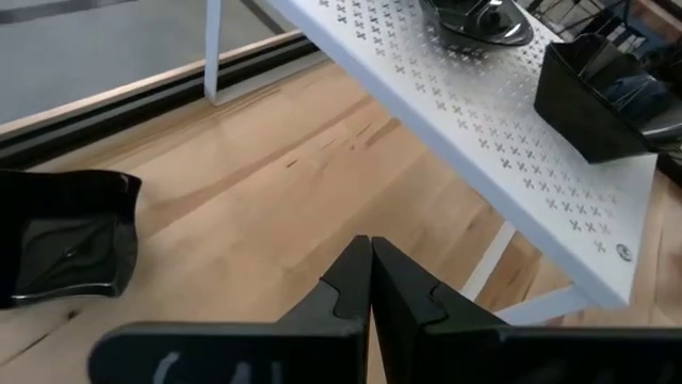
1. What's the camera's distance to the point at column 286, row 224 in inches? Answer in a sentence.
I'd estimate 11.7 inches.
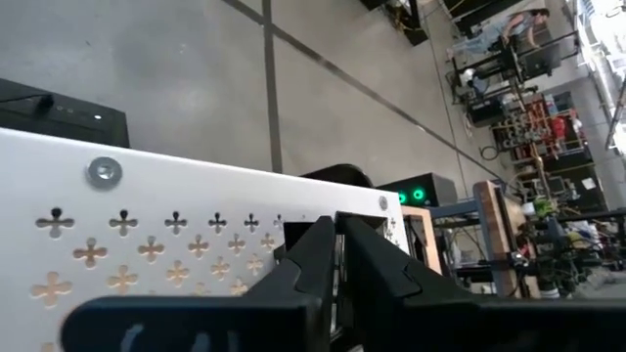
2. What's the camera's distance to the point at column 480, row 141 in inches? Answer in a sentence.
I'd estimate 209.9 inches.
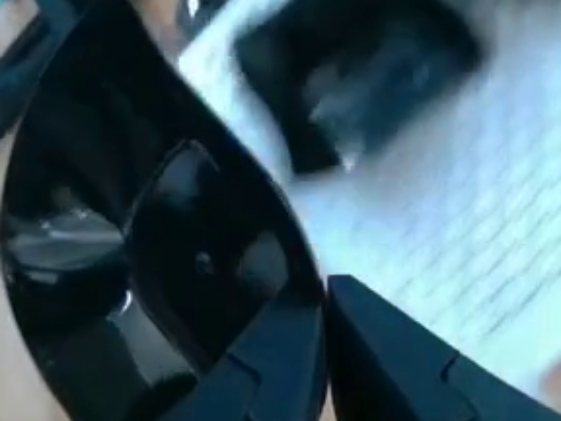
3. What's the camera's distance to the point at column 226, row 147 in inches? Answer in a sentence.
I'd estimate 4.5 inches.
